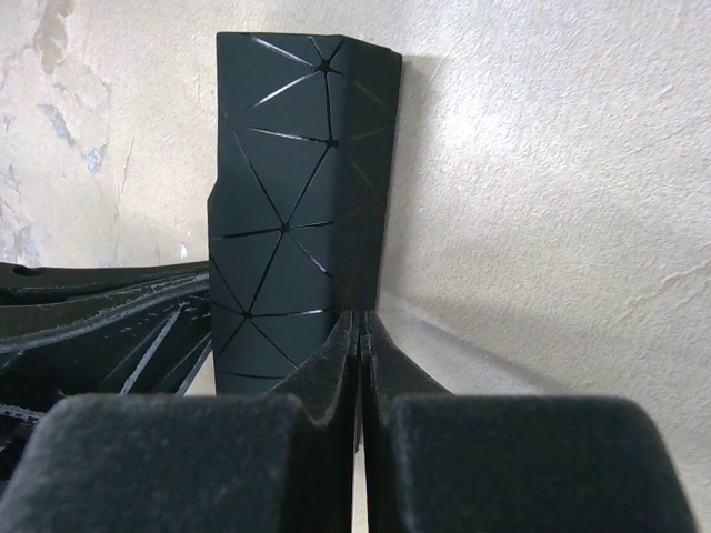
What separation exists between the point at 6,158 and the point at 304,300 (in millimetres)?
311

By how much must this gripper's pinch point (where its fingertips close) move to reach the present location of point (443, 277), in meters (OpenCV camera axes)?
(0.029, -0.014, 0.003)

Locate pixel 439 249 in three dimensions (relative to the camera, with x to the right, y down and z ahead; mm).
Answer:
(26, -8, 151)

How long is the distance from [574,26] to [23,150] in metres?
0.344

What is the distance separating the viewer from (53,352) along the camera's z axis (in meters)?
0.141

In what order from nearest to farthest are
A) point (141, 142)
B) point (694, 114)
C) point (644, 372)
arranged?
1. point (694, 114)
2. point (644, 372)
3. point (141, 142)

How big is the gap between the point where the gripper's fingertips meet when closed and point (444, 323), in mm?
32

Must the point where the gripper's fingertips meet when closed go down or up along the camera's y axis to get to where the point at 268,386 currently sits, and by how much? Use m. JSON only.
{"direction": "down", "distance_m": 0.027}

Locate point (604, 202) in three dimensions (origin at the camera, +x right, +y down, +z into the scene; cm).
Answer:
(6.7, -1.9, 12.0)

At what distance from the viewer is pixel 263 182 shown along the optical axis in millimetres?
135

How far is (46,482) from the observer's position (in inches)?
1.20

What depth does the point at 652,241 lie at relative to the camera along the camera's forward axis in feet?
0.382

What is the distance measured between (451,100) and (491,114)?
14mm

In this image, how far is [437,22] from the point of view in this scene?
13.1 cm

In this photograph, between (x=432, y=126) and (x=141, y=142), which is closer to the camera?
(x=432, y=126)

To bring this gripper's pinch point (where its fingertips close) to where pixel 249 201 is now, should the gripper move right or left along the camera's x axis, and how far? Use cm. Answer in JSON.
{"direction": "left", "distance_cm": 3.5}

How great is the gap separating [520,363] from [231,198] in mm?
110

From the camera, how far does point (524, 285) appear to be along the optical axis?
0.138 metres

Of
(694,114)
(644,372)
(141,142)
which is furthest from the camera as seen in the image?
(141,142)

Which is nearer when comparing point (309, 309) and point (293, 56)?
point (293, 56)

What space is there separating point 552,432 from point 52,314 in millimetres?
153

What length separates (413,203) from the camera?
0.497ft

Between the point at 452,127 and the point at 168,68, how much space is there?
0.467 ft

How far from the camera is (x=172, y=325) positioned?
0.553 ft

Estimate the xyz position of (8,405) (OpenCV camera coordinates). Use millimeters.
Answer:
(-107, 40, 129)

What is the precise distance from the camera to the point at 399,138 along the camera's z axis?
14.8 cm
